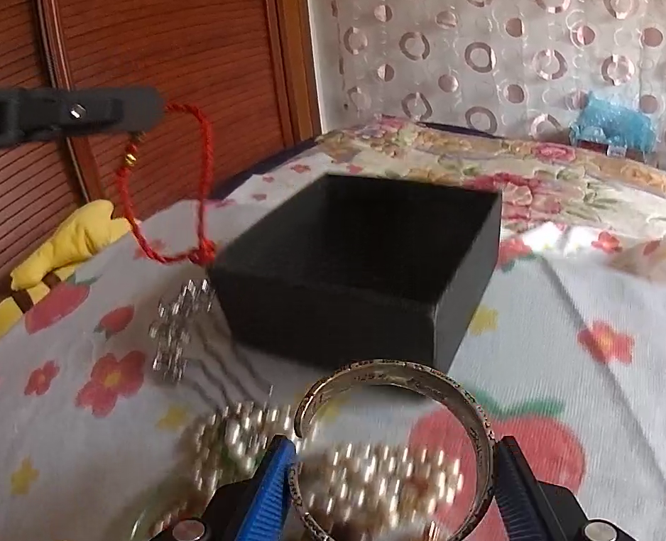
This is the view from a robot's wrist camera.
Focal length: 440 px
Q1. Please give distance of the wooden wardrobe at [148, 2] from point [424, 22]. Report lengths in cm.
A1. 139.7

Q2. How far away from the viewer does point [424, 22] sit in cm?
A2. 180.1

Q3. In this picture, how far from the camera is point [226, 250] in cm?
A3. 23.5

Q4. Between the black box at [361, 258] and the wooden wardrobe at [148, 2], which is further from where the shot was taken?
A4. wooden wardrobe

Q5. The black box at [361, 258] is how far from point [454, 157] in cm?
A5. 102.6

